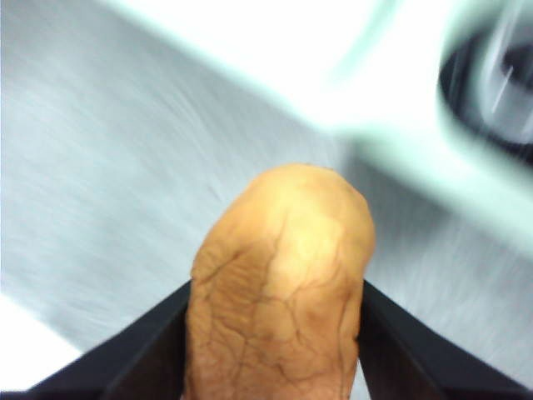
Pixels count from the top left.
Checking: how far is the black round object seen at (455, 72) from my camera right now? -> About 13.2 cm
